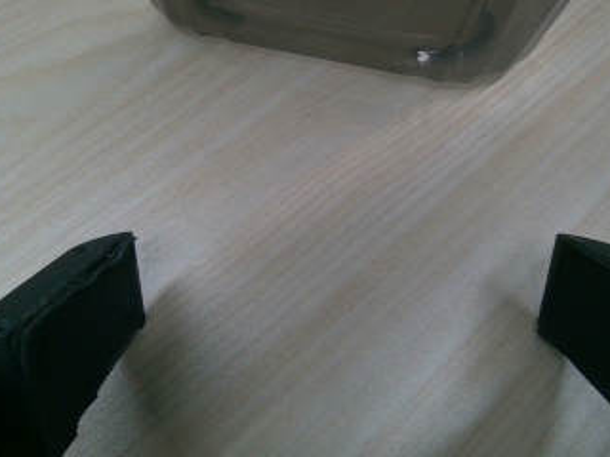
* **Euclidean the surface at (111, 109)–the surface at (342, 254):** 8.3 centimeters
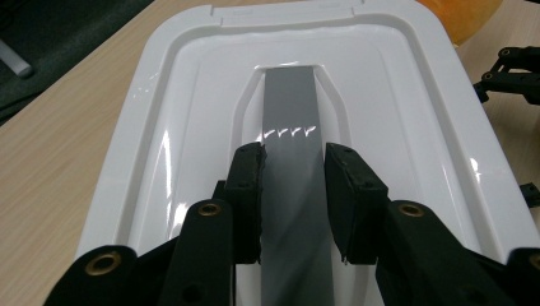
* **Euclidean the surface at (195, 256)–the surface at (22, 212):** 31.4 centimeters
